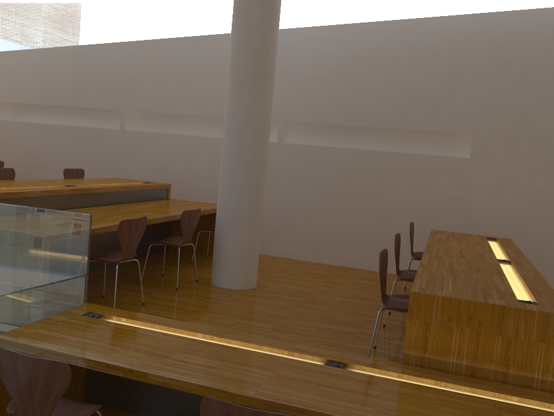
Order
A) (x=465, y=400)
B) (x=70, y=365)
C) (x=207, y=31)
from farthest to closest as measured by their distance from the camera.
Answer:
(x=207, y=31)
(x=70, y=365)
(x=465, y=400)

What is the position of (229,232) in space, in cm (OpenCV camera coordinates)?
(-43, 22, 508)

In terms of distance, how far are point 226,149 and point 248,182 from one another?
35cm

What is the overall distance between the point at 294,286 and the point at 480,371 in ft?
9.02

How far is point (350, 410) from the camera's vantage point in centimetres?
233

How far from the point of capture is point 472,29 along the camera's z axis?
6166mm

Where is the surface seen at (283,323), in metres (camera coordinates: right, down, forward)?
(0.05, 0.85, 4.23)

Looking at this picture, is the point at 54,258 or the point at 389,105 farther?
the point at 389,105

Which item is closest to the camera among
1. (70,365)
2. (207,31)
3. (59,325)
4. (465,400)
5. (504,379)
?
(465,400)

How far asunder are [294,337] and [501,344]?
1.49 meters

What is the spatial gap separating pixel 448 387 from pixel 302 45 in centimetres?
486

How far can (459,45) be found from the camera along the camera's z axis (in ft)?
20.4

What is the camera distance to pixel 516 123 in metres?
6.10

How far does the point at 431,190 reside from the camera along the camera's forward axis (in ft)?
21.0

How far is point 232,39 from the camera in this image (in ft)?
16.5

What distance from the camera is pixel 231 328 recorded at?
3.99m

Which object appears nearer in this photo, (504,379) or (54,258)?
(504,379)

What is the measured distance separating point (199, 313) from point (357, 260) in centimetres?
285

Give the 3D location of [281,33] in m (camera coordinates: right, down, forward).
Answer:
(0.05, -2.07, 6.78)

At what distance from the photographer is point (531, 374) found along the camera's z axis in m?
2.78

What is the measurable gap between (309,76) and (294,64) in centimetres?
24

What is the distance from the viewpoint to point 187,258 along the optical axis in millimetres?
6354

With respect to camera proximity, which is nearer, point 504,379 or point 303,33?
point 504,379
